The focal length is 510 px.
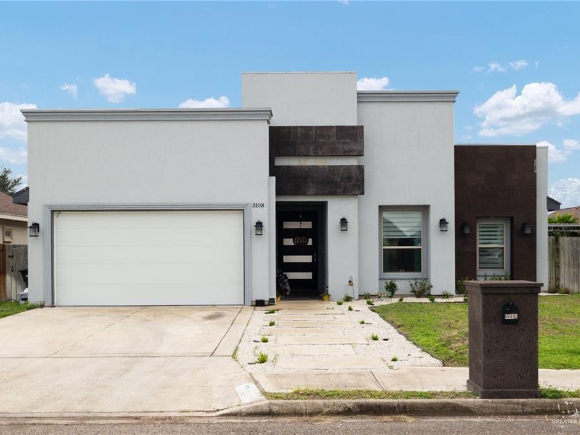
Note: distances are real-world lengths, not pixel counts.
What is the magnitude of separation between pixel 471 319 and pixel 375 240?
8.22 m

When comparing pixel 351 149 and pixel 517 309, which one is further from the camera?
pixel 351 149

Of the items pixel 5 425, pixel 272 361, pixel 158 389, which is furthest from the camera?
pixel 272 361

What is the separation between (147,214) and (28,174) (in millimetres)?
3178

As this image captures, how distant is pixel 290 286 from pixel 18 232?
13.5m

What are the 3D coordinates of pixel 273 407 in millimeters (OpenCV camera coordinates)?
(-173, 1941, 5260)

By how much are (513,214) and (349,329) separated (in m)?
7.51

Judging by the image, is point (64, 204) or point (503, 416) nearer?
point (503, 416)

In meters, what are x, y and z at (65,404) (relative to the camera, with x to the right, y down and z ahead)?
(-2.40, 1.99, 5.46)

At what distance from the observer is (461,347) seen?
7.67 metres

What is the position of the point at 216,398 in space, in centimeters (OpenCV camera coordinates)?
(-80, 198, 560)

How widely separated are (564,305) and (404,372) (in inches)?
298

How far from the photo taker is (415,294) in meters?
14.1

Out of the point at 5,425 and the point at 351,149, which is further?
the point at 351,149

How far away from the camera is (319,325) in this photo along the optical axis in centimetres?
1014

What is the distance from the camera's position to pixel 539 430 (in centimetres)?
480

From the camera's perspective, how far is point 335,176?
44.4ft

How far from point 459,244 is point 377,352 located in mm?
7774

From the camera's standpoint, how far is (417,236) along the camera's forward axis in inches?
569

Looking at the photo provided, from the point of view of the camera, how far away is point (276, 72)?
45.2 ft

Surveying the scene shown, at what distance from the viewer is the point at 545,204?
1474 cm

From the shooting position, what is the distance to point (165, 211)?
12.9 metres

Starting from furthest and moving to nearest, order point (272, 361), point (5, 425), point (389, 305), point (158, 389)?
point (389, 305) → point (272, 361) → point (158, 389) → point (5, 425)
